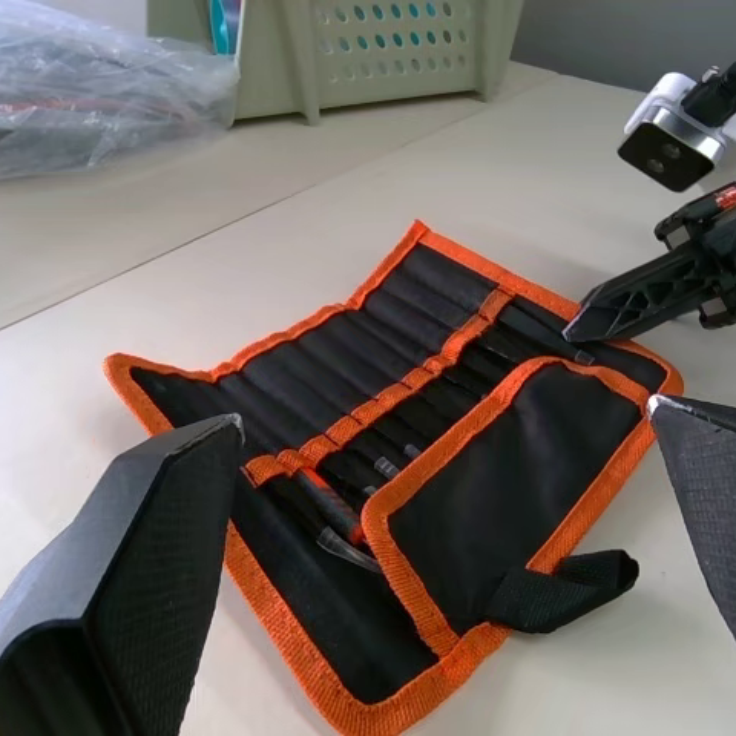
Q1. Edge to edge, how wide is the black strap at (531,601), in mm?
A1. 18 millimetres

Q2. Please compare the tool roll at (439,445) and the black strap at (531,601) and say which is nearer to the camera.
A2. the black strap

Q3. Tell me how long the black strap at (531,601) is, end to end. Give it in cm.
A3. 5.3 centimetres

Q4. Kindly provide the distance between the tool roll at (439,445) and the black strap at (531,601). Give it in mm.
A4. 71 millimetres

